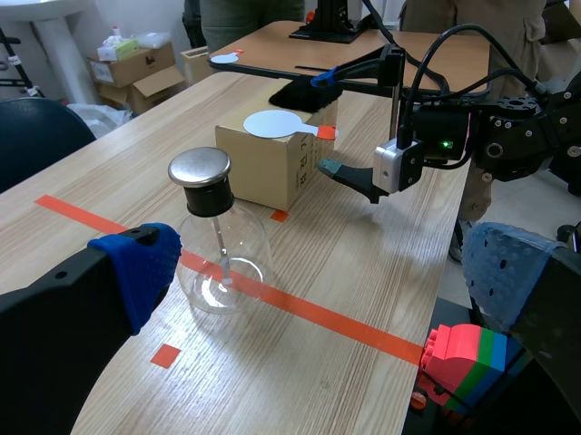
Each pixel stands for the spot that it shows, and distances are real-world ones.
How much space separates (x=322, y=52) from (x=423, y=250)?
69.0 cm

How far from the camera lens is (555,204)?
1604mm

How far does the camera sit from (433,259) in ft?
1.31

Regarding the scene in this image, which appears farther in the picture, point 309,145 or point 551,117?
point 309,145

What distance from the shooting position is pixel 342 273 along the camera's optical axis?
0.39 metres

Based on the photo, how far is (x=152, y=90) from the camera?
81.79 inches

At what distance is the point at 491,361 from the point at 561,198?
176.4cm

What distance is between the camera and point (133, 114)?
214.7cm

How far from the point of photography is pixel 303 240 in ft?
1.40

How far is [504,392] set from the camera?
266 mm

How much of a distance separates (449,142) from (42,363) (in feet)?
1.25

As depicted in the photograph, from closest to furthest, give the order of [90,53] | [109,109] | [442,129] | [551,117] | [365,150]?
[551,117]
[442,129]
[365,150]
[109,109]
[90,53]

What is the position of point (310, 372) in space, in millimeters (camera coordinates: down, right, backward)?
(128, 14, -308)

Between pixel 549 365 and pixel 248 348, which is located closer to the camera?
pixel 549 365

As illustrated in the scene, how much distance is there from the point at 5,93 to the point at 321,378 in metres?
2.44

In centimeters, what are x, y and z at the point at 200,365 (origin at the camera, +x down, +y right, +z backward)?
(12.5, -8.2, -31.4)

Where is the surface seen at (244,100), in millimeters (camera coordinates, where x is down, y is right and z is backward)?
(-254, -99, -725)

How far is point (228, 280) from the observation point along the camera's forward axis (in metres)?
0.32

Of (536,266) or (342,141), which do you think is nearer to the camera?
(536,266)

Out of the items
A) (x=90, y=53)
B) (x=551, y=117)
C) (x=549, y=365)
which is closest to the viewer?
(x=549, y=365)

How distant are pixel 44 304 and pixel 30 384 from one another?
0.01 meters

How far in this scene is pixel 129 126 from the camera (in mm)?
648

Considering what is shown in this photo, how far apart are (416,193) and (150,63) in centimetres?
214.8
